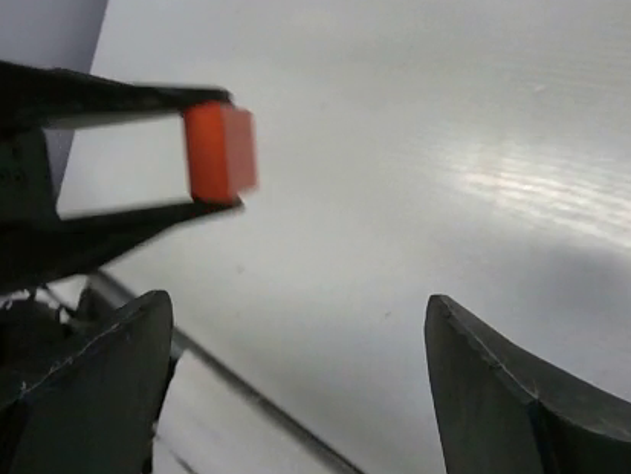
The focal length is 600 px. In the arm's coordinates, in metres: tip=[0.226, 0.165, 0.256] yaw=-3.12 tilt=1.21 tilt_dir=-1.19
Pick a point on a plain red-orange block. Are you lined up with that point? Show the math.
Plain red-orange block: pixel (222, 164)
Where the gripper would land if it went straight down: (613, 330)
Gap right in the picture ≈ -0.034 m
Gap up in the picture ≈ 0.045 m
Picture right, in the arm's axes = (cos(yaw), sin(yaw)) = (cos(-3.12), sin(-3.12)) = (-1.000, -0.022)
Picture up, in the arm's axes = (-sin(yaw), cos(yaw)) = (0.022, -1.000)
Move = gap right × picture right + gap up × picture up = -0.034 × (-1.000, -0.022) + 0.045 × (0.022, -1.000) = (0.035, -0.044) m
Goal = tip + move = (0.226, 0.165) + (0.035, -0.044) = (0.261, 0.121) m
Distance to move = √(0.035² + (-0.044)²) = 0.056 m
Lined up (within 0.02 m)? 0.056 ≥ 0.02, so no
